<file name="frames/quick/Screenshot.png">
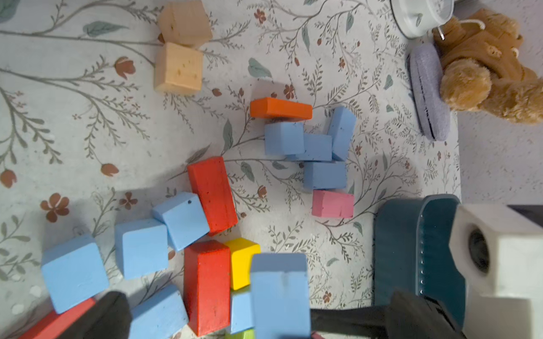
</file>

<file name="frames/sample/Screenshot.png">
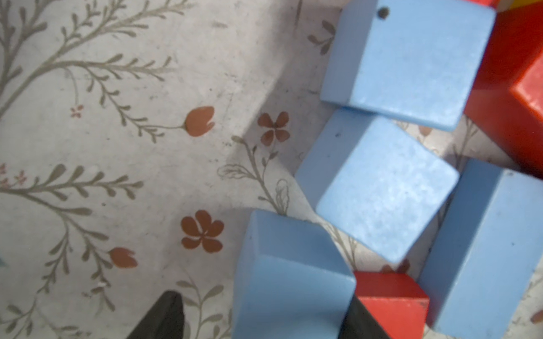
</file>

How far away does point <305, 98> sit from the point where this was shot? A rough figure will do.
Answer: From the lens, point <305, 98> is about 0.10 m away.
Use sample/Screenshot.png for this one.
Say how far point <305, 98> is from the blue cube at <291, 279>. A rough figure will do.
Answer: The distance separating point <305, 98> and the blue cube at <291, 279> is roughly 0.06 m.
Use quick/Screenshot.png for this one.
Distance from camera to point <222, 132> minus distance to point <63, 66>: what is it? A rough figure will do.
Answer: Relative to the camera, point <222, 132> is deeper than point <63, 66> by 0.08 m.
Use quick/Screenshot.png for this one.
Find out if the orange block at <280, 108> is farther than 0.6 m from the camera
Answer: no
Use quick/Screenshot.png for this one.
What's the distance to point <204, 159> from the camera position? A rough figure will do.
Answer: Point <204, 159> is at a depth of 0.26 m.
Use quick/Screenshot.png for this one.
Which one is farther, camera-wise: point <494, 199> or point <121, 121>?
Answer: Checking point <494, 199> against point <121, 121>, the farther from the camera turns out to be point <494, 199>.
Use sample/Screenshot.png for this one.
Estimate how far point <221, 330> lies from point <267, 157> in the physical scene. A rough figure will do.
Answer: Straight-line distance, point <267, 157> to point <221, 330>: 0.07 m.
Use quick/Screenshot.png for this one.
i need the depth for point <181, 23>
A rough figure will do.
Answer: Seen from the camera, point <181, 23> lies at a depth of 0.21 m.
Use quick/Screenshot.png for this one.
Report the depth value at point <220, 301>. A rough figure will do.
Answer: The depth of point <220, 301> is 0.24 m.
